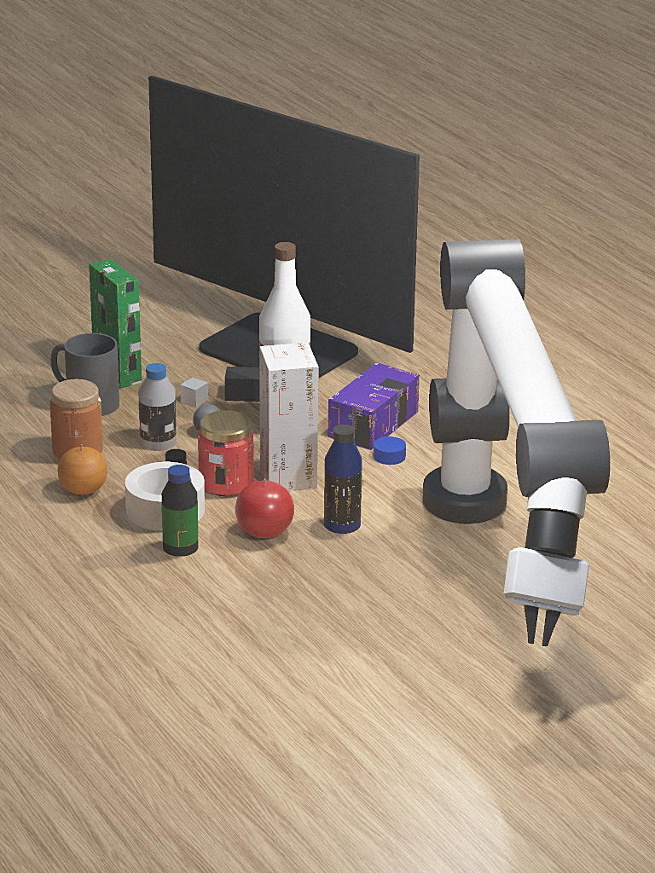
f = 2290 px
please estimate depth for the spot at pixel <384, 498>
A) 3.3 m
B) 1.8 m
=> A) 3.3 m
Estimate the real-world distance between the cylinder at <390, 450> and the jar at <75, 416>.
A) 1.0 m
B) 2.1 m
C) 0.5 m
=> C) 0.5 m
The monitor at <284, 193>: less than 2 m from camera?
A) No
B) Yes
=> A) No
how far apart the monitor at <284, 193> and the mug at <91, 366>
A) 0.2 m
B) 0.3 m
C) 0.1 m
D) 0.4 m
=> D) 0.4 m
